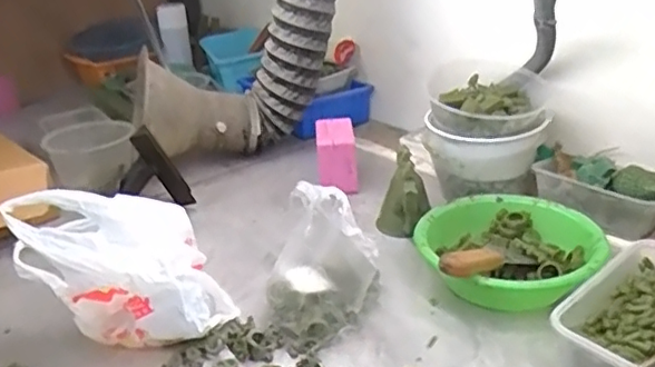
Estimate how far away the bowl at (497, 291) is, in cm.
74.1
